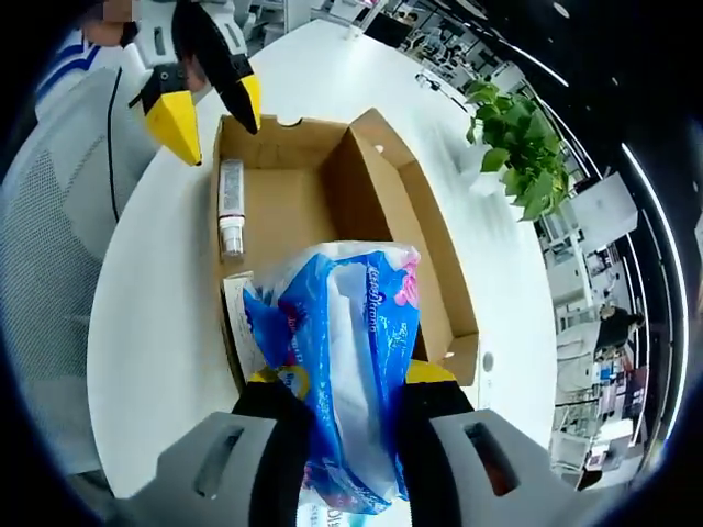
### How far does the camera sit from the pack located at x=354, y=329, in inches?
It's about 3.1 in away.

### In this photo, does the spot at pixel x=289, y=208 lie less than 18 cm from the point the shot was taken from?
No.

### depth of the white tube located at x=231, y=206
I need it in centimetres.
Estimated at 20.9 cm.

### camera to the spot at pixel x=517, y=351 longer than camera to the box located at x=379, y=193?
Yes.

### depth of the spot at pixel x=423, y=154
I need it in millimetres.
The spot at pixel x=423, y=154 sits about 487 mm away.

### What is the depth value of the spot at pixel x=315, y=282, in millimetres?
Close to 84 mm.

